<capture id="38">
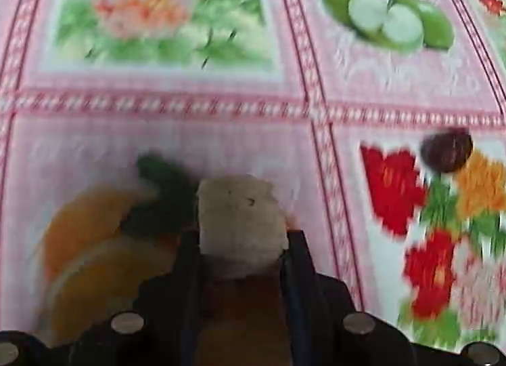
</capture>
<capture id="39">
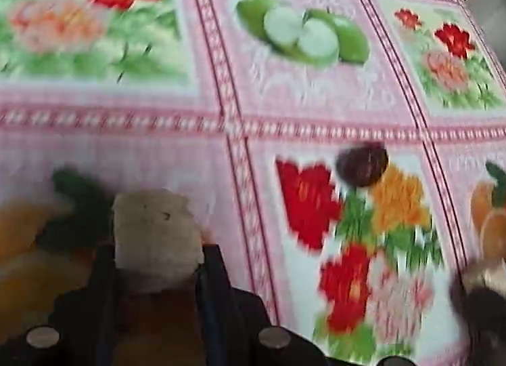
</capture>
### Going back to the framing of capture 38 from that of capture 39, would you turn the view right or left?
Left

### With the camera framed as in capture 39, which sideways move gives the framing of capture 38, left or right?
Left

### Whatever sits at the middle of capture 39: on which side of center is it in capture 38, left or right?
Right

